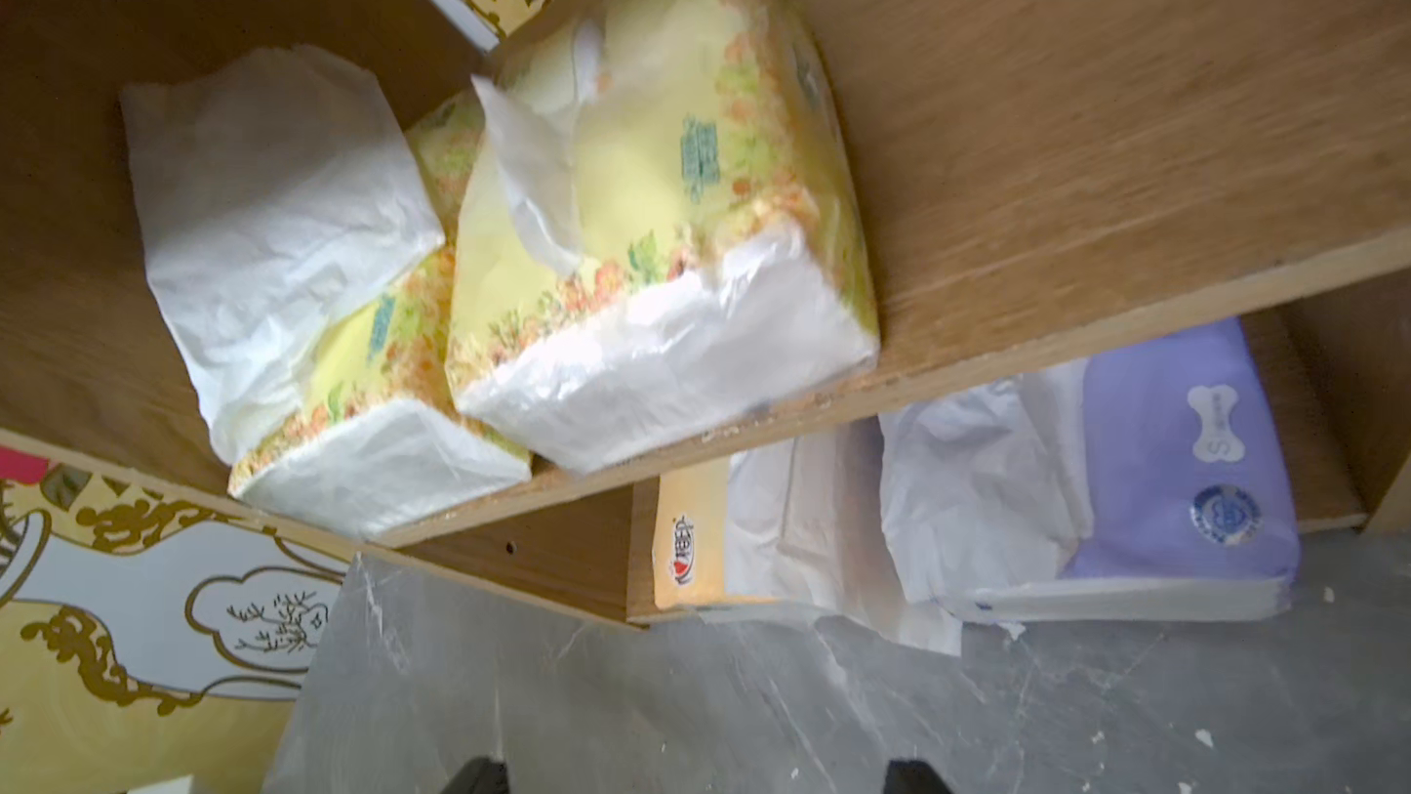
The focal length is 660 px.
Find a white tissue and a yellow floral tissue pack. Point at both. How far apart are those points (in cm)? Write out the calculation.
White tissue: at (276, 182), depth ≈ 20.0 cm
Yellow floral tissue pack: at (660, 242), depth ≈ 12.9 cm
Offset across the image ≈ 12.5 cm
Depth offset = 20.0 − 12.9 = 7.1 cm
Total distance = √(offset across the image² + depth offset²) = √(12.5² + 7.1²) = 14.4 cm
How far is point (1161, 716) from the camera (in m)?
0.23
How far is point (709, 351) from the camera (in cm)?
13.7
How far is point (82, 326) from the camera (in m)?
0.19
